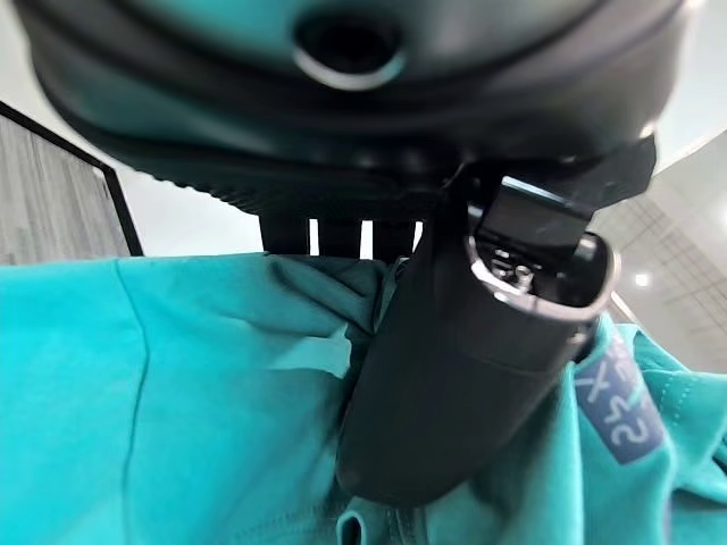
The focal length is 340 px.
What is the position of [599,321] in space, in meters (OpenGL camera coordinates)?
(0.060, -0.010, -0.094)

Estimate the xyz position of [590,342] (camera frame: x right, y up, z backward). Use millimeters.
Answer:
(57, -15, -93)

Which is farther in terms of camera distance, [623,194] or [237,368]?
[237,368]

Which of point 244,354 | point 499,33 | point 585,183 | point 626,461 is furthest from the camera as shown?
point 244,354

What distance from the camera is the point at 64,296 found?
10.5 centimetres

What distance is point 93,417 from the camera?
0.10 m

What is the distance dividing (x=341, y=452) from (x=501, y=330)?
2.18 inches

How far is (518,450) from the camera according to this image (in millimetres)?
76

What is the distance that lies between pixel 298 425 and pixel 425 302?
0.06 metres

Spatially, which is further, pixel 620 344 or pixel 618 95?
pixel 620 344

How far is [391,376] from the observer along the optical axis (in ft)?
0.24

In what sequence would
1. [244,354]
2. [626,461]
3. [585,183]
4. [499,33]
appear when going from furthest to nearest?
[244,354]
[626,461]
[585,183]
[499,33]

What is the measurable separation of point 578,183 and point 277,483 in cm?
10.5

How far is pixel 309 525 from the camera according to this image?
9.4 centimetres

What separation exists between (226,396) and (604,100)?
11.4 cm

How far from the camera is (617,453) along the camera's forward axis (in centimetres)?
8.6

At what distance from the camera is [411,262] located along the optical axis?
0.07 meters

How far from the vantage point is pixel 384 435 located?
7.7cm

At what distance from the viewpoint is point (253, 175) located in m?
0.06

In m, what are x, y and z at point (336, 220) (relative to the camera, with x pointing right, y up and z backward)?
(-0.014, 0.021, -0.111)

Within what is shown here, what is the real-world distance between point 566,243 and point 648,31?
3.3 centimetres

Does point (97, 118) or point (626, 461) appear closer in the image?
point (97, 118)

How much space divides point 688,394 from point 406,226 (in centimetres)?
9.7
